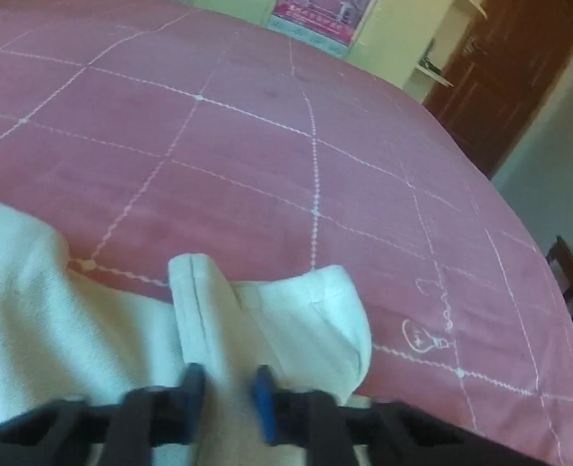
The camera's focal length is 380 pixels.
Operator: Which of the spot at pixel column 189, row 270 and the spot at pixel column 225, row 157 is at the greater distance from the camera?
Robot: The spot at pixel column 225, row 157, I'd say.
Operator: Which of the spot at pixel column 1, row 231 and the spot at pixel column 457, row 252 is at the greater distance from the camera?
Robot: The spot at pixel column 457, row 252, I'd say.
Operator: Which of the spot at pixel column 163, row 180 and the spot at pixel column 38, row 299 is at the greater distance from the camera?
Robot: The spot at pixel column 163, row 180, I'd say.
Operator: what is distance of the spot at pixel column 173, row 59 to the camera
A rough figure will do.
Robot: 51 centimetres from the camera.
Operator: Could you work out the distance between the spot at pixel column 38, row 299 and the spot at pixel column 163, row 180? A rough figure will do.
Robot: About 17 centimetres.
